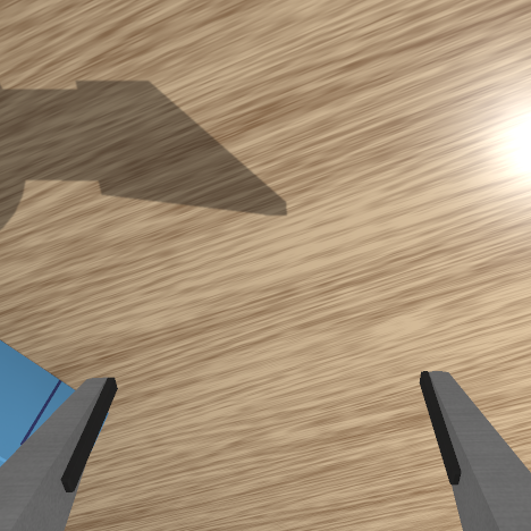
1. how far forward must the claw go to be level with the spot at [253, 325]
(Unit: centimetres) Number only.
7.7
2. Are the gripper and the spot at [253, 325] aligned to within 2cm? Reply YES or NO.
NO
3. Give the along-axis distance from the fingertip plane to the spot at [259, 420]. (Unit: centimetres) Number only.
7.8
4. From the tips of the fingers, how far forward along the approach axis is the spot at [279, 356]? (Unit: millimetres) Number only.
77
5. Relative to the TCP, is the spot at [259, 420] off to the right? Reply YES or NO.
NO
